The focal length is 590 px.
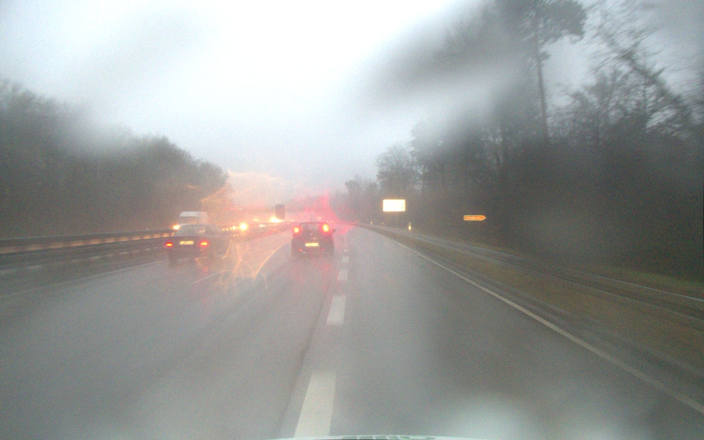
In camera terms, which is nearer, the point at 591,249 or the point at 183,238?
the point at 183,238

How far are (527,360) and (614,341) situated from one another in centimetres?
165

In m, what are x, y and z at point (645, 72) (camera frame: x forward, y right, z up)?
(19.53, 9.51, 4.52)

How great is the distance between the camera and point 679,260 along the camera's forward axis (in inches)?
690

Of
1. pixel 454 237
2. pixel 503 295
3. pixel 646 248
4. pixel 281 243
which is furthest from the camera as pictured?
pixel 454 237

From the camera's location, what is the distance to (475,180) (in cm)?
4295

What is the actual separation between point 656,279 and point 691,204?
3996 millimetres

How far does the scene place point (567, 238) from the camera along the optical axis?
1046 inches

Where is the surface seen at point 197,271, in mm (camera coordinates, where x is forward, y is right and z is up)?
(19953, -5394, -1785)

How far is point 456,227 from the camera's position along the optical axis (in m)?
43.3

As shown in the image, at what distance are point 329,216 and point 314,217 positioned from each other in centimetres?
58

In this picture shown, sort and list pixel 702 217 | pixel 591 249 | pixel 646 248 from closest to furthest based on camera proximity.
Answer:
1. pixel 702 217
2. pixel 646 248
3. pixel 591 249

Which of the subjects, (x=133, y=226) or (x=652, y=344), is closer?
(x=652, y=344)

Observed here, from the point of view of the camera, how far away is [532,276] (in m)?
15.0

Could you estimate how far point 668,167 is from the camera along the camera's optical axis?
59.0 feet

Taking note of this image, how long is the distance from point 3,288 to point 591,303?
12873mm

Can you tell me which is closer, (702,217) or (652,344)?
(652,344)

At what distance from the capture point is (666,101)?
62.1 ft

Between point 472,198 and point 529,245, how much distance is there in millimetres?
10869

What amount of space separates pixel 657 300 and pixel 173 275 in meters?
16.0

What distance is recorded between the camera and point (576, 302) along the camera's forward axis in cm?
1102

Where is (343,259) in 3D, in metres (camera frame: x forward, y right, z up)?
(22.28, -0.55, -1.55)

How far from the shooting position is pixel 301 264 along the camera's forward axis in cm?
2228
